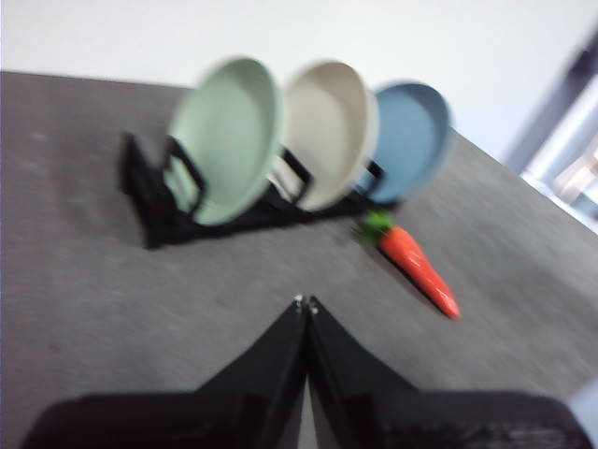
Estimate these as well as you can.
> How far must the end effector move forward until its tips are level with the green plate seen at <227, 138>? Use millimeters.
About 414 mm
> How big is the sideways gap from the hand to the green plate seen at <227, 138>, and which way? Use millimeters.
Left: 97 mm
